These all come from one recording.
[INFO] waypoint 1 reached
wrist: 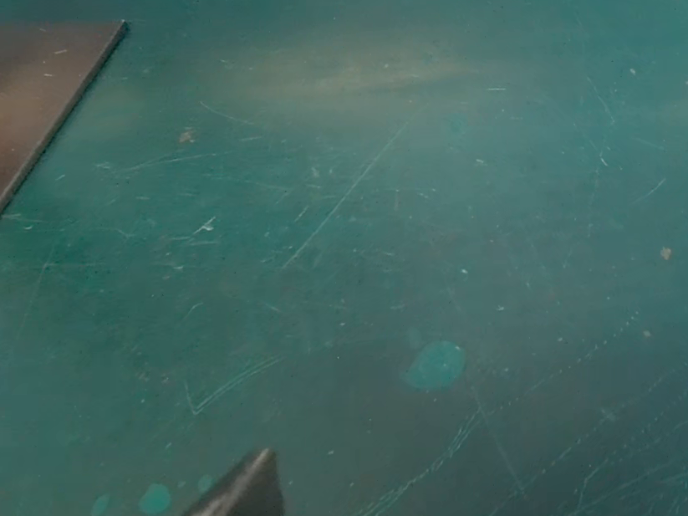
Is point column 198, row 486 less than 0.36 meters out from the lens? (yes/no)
Yes.
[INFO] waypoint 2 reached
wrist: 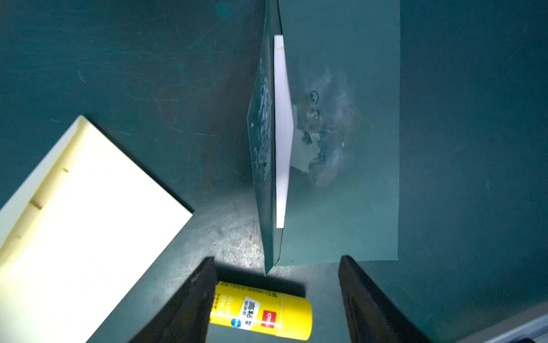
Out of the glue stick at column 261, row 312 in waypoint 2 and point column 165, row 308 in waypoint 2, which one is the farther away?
The glue stick at column 261, row 312 in waypoint 2, by depth.
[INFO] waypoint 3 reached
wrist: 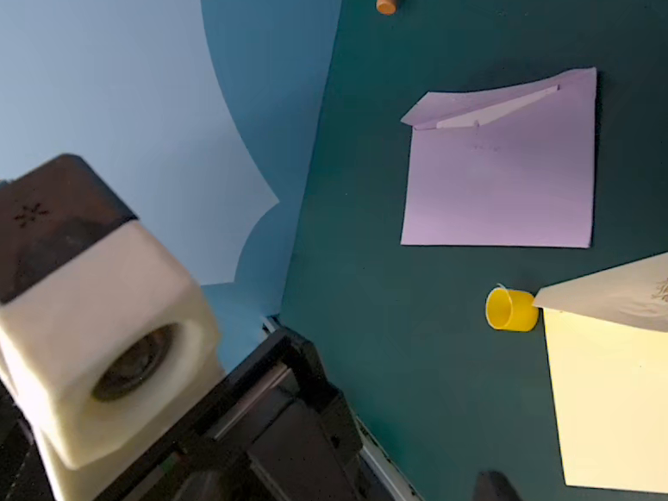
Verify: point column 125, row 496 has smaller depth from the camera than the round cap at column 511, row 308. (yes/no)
Yes.
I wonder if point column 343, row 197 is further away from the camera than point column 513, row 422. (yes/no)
Yes.
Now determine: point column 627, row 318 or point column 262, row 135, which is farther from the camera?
Point column 262, row 135 is the farther one.
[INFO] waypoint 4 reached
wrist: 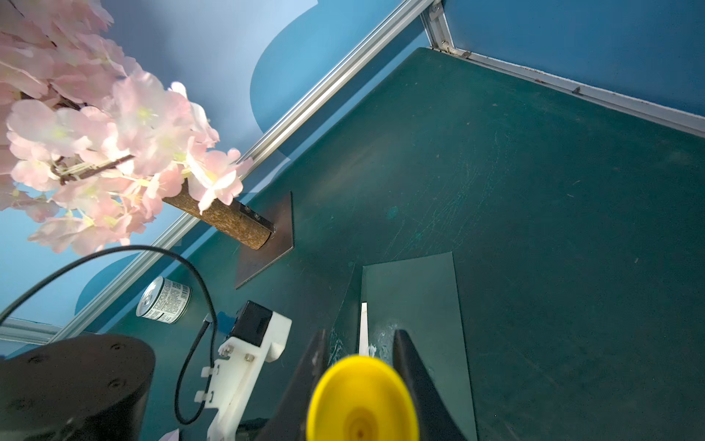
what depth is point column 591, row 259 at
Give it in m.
Roughly 0.203 meters.
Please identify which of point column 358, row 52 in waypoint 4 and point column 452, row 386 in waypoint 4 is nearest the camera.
Point column 452, row 386 in waypoint 4 is in front.
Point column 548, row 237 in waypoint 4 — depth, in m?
0.227 meters or so.
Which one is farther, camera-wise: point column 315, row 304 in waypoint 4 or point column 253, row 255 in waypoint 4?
The more distant is point column 253, row 255 in waypoint 4.
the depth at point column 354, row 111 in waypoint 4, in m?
It's 0.549 meters away.
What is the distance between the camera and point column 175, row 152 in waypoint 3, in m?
About 0.734 meters.
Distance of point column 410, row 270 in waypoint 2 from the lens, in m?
I'd estimate 0.181 meters.
